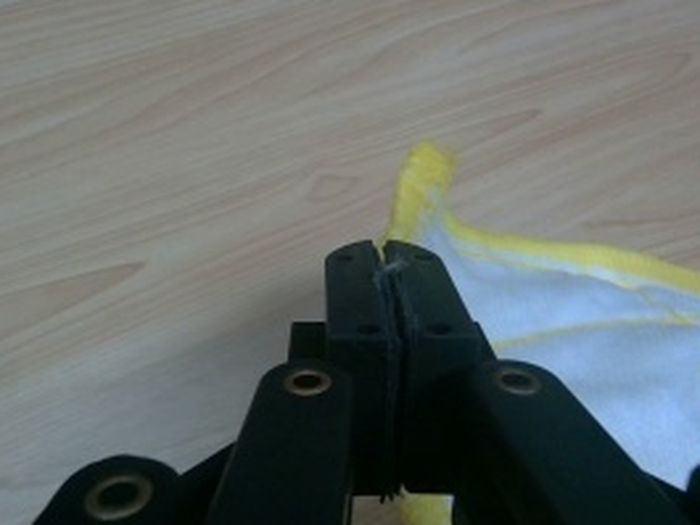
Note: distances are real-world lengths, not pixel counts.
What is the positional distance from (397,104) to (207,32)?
0.094 metres

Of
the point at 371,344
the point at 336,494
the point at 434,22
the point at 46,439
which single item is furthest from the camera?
the point at 434,22

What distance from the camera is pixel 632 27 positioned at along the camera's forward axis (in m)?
0.296

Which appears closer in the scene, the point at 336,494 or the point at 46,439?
the point at 336,494

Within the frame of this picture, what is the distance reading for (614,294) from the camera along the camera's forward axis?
19.9 cm

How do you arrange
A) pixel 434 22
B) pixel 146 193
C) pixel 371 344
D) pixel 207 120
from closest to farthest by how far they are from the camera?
1. pixel 371 344
2. pixel 146 193
3. pixel 207 120
4. pixel 434 22

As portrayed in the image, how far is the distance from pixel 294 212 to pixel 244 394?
70 millimetres

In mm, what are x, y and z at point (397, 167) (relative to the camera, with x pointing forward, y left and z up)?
(225, -18, 37)

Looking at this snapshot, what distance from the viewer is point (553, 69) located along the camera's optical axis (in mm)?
270

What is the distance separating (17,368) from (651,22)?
325 mm

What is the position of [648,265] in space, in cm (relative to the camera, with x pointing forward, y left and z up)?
(20.9, -10.6, -0.1)

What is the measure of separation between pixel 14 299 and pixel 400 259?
0.443 feet

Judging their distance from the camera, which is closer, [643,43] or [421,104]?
[421,104]

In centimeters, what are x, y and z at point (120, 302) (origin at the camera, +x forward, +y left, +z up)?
(17.9, 7.3, -1.3)

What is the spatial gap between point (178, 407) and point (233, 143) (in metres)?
0.107

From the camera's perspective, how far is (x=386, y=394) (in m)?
0.081

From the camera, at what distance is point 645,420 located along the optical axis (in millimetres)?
169

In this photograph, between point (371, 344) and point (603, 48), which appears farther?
point (603, 48)

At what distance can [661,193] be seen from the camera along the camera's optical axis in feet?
0.760

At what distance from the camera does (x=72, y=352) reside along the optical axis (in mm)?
168

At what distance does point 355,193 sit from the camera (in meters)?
0.215

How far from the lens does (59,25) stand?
0.827ft

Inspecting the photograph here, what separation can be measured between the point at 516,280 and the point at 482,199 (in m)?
0.038
